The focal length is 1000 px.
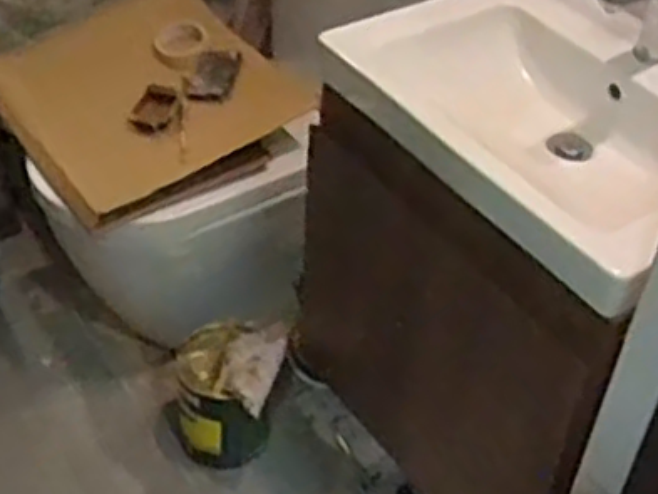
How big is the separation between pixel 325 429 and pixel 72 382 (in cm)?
46.6

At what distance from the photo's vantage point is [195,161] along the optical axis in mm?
1581

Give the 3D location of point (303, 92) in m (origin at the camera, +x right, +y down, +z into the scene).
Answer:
(-0.043, -0.262, 1.688)

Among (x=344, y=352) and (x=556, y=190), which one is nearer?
(x=556, y=190)

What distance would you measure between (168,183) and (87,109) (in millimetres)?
212

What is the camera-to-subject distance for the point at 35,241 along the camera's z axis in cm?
208.3

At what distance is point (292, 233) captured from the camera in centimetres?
164.0

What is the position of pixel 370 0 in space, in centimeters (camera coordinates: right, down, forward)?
(6.2, -36.5, 145.8)

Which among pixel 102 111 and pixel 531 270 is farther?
pixel 102 111

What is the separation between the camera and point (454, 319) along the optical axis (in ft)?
4.20

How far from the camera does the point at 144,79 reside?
1.68 meters

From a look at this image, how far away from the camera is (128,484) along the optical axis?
1683 millimetres

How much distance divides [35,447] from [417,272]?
786 millimetres

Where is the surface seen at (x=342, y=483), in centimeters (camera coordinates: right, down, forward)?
(2.3, 38.0, 164.3)

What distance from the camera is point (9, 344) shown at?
1909mm

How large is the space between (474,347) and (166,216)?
579mm

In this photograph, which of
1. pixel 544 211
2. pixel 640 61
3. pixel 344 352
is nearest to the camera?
pixel 544 211

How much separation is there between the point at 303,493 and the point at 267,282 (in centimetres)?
34.7

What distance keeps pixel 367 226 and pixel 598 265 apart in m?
0.44

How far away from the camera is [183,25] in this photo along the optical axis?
1.70m

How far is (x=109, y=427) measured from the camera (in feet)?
5.82

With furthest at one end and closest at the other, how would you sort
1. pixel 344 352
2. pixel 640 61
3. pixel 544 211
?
1. pixel 344 352
2. pixel 640 61
3. pixel 544 211

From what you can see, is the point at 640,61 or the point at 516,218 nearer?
the point at 516,218
